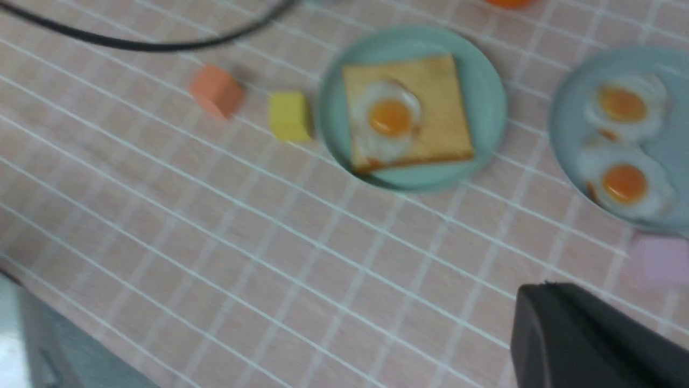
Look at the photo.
I'm about to grab the mint-green plate at (407,42). How wide is it?
Best guess: 187 mm.

How far into the scene is the mint-green plate at (407,42), counting from the camera?
525 mm or so.

